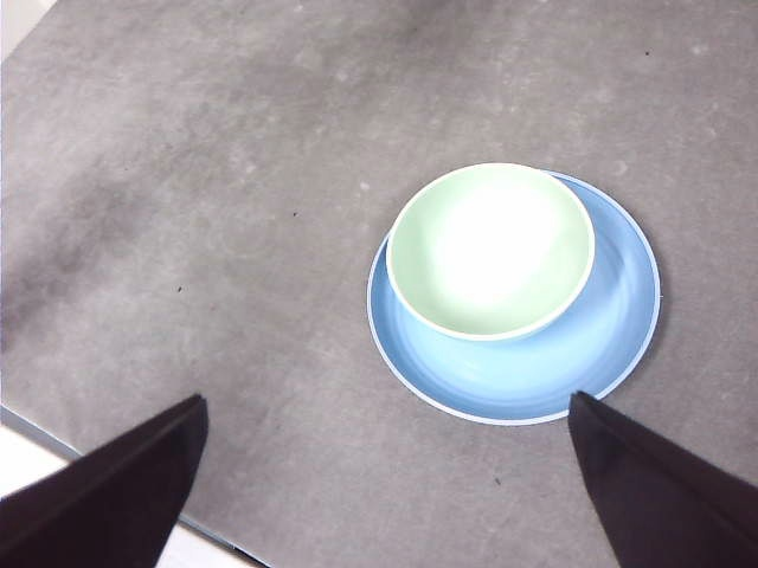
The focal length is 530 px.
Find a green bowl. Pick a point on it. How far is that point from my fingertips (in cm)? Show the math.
Where the fingertips would meet: pixel (392, 410), depth ≈ 12.3 cm
Green bowl: pixel (490, 247), depth ≈ 42.2 cm
Forward = object depth - fingertip depth = 42.2 - 12.3 = 29.9 cm
Right of the fingertips ≈ 8.0 cm
Down from the fingertips ≈ -5.7 cm
Straight-line distance = √(forward² + right² + down²) = √(29.9² + 8.0² + (-5.7)²) = 31.5 cm
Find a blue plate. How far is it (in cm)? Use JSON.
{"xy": [516, 381], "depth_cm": 36.6}
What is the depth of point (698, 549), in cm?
7.9
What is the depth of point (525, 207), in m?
0.414
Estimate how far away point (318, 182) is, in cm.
49.6
